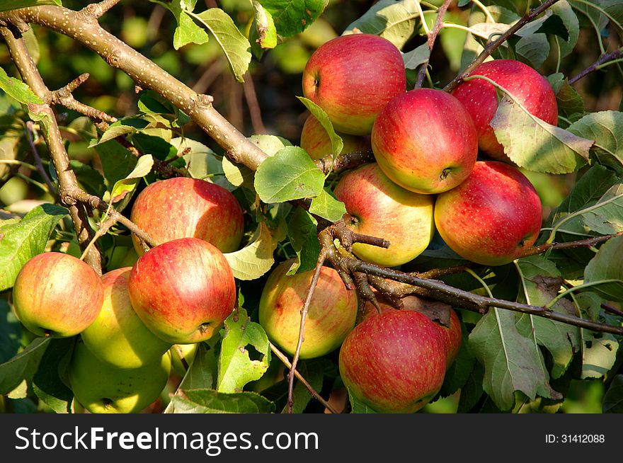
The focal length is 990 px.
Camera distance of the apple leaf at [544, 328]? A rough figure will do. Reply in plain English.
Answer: The camera is separated from the apple leaf at [544, 328] by 66 cm.
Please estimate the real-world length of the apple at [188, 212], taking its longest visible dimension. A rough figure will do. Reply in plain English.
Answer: The true length of the apple at [188, 212], not its pixel size, is 7 cm.
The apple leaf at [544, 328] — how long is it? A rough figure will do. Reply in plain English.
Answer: Based on the photo, the length of the apple leaf at [544, 328] is estimated at 8 cm.
